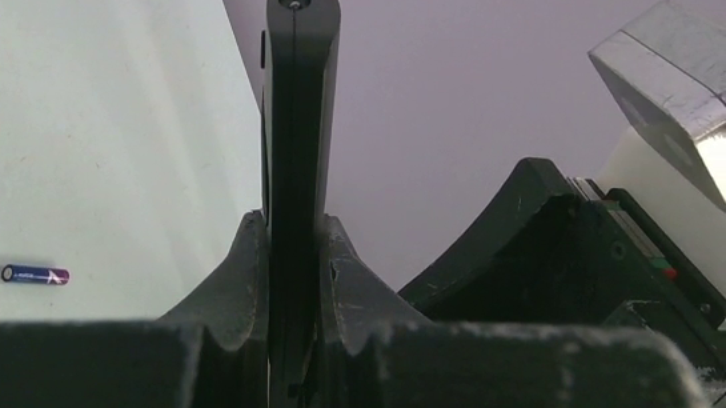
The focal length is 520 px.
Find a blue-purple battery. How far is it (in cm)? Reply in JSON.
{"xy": [11, 272], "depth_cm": 30.0}
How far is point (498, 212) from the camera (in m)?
0.182
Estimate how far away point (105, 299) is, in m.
0.375
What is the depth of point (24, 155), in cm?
34.2
